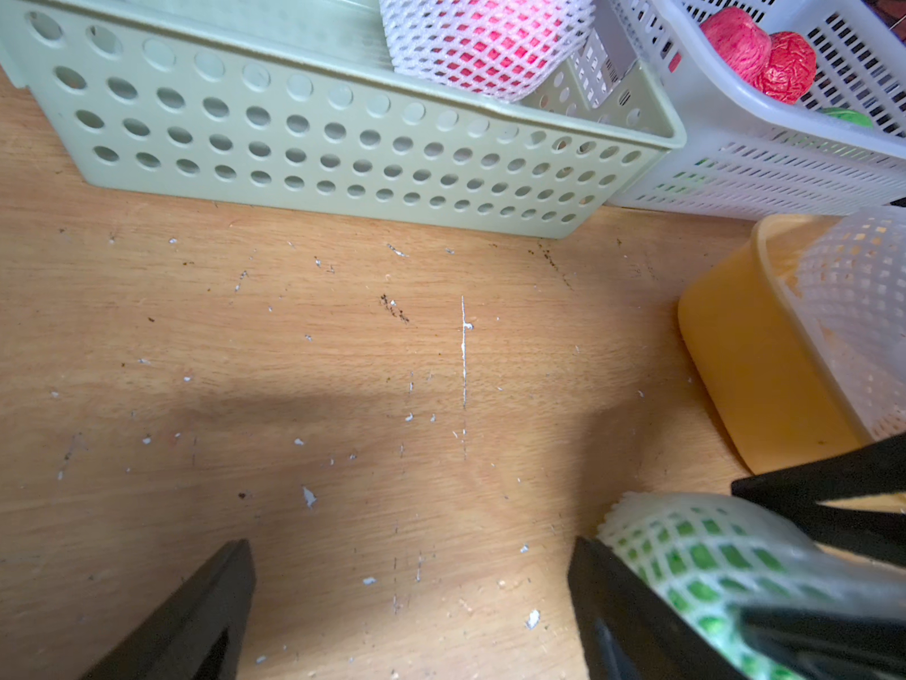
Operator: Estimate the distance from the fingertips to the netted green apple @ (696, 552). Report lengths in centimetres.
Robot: 10.4
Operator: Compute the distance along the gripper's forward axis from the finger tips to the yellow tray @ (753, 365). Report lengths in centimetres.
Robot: 12.3
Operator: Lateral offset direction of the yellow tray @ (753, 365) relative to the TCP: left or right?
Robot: right
